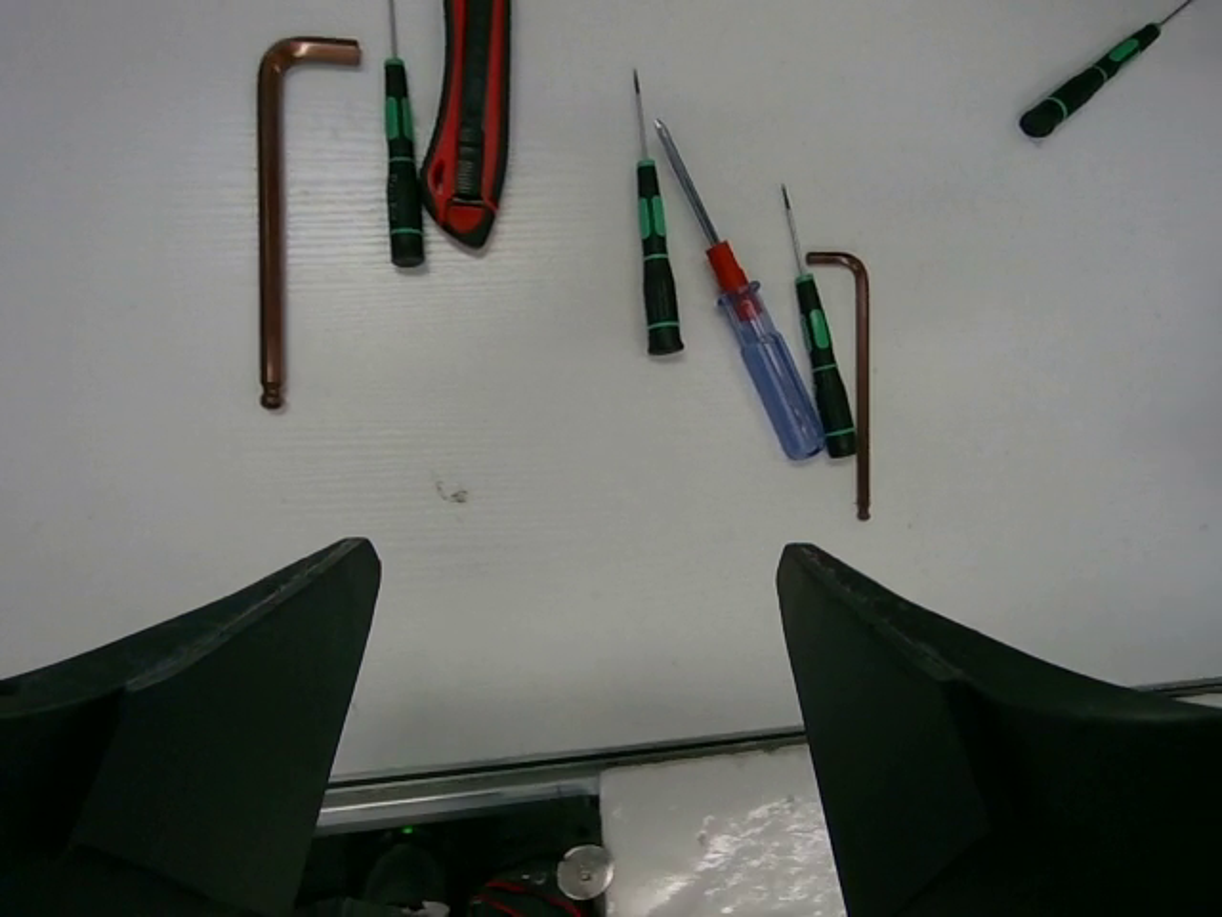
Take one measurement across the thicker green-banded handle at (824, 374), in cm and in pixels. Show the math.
True size ≈ 9.7 cm
Edges: (800, 275), (845, 455)
Size in pixels = sqrt((845 - 800)^2 + (455 - 275)^2) = 186 px
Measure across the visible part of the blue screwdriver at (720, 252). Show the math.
True size ≈ 18.8 cm
Edges: (662, 122), (811, 455)
Size in pixels = sqrt((811 - 662)^2 + (455 - 122)^2) = 365 px
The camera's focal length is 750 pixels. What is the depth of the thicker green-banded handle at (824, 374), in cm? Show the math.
Depth = focal length * true size / size in pixels = 750 * 9.7 / 186 = 39.1 cm
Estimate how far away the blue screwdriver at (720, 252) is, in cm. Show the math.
Depth = focal length * true size / size in pixels = 750 * 18.8 / 365 = 38.6 cm
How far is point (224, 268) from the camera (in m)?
0.354
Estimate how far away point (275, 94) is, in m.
0.350
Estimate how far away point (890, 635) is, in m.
0.094
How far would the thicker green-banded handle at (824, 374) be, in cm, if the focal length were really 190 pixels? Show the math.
Depth = focal length * true size / size in pixels = 190 * 9.7 / 186 = 9.9 cm
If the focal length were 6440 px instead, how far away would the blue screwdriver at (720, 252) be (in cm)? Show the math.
Depth = focal length * true size / size in pixels = 6440 * 18.8 / 365 = 331.7 cm
